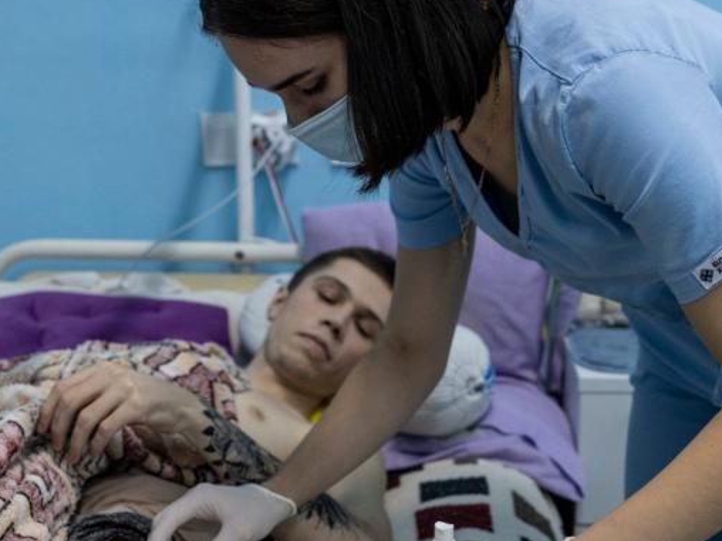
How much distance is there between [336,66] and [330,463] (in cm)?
57

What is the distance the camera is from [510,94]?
3.21 feet

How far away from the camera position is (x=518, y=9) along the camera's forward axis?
99 cm

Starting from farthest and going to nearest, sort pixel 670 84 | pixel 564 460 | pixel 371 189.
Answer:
pixel 564 460
pixel 371 189
pixel 670 84

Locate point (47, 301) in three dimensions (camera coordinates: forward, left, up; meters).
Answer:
(2.09, 0.63, -0.06)

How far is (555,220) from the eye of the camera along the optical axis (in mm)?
1014

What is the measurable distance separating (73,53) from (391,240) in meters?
0.86

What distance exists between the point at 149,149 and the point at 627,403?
1.23 meters

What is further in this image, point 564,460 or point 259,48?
point 564,460

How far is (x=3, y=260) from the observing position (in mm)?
2298

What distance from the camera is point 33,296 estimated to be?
6.90 ft

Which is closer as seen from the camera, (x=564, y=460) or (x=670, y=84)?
(x=670, y=84)

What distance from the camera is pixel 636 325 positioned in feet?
4.17

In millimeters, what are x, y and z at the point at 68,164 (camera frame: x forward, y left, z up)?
(2409, 679, 247)

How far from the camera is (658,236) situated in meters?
0.86

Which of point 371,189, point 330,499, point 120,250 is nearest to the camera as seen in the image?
point 371,189

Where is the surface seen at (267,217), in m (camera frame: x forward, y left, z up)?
(2.43, 0.22, 0.12)

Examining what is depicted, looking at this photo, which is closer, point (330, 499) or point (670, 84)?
point (670, 84)

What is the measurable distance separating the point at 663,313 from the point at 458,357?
79 cm

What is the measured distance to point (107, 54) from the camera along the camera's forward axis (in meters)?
2.37

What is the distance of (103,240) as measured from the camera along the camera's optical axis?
2.35m

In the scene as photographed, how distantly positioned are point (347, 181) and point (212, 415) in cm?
114

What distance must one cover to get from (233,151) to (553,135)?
60.4 inches
